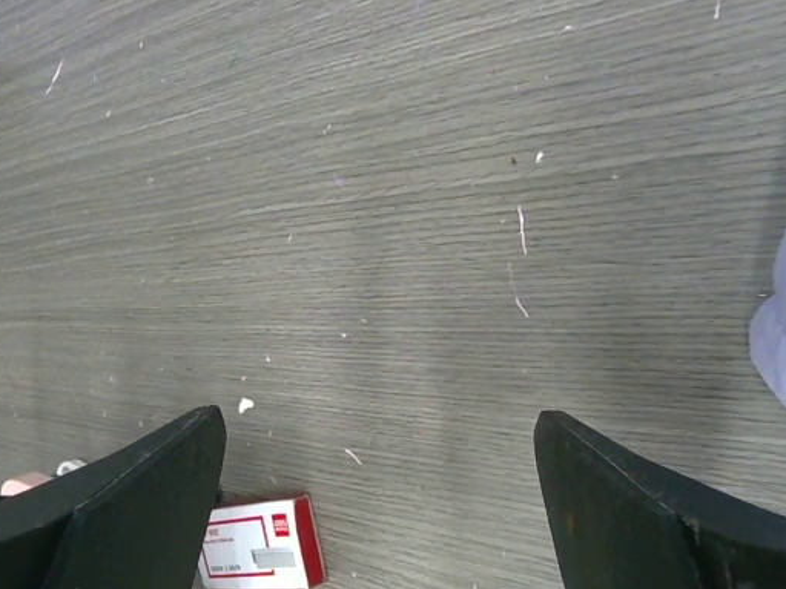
The Euclidean distance from the gripper fingertips to the box at x=260, y=543 is 0.150 meters.
